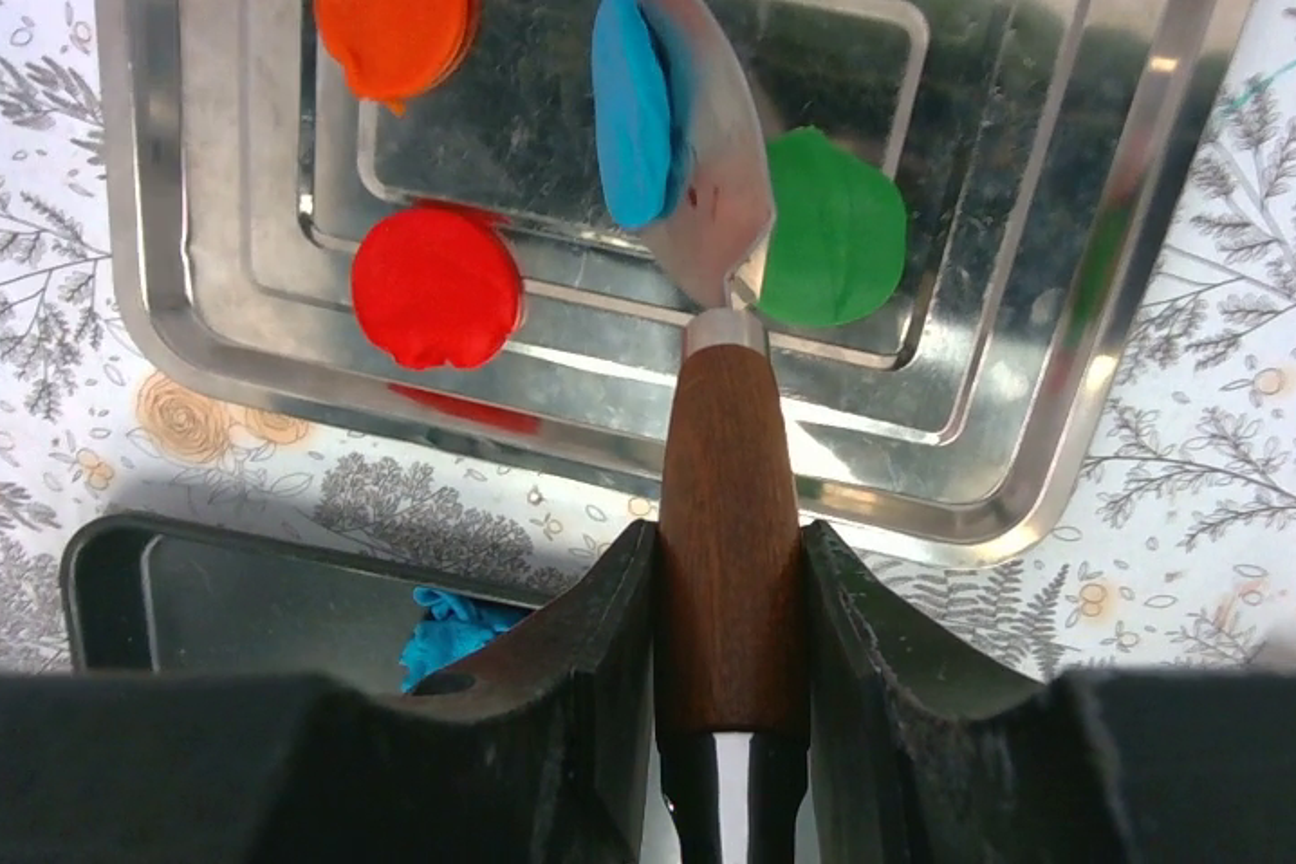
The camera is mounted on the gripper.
> How wide is the brown wooden handle where the fingers would close on it, in inches? A rough figure will do.
roughly 1 in
